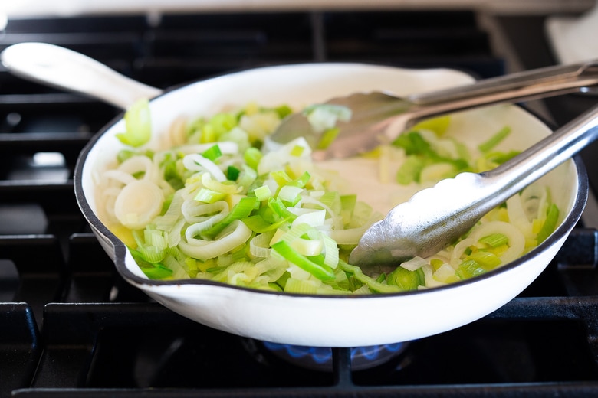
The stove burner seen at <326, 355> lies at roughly 472 millimetres from the camera.
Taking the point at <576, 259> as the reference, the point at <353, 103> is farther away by 75 millimetres.
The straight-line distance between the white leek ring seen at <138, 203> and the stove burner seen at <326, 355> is 125 millimetres.
